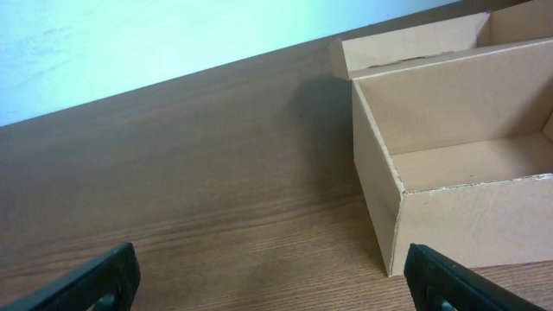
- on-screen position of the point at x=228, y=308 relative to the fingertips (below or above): Below.
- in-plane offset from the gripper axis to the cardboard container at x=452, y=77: Right: 15cm, then up: 3cm.
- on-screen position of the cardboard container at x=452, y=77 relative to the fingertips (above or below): Above.
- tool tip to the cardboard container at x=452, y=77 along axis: 18cm.
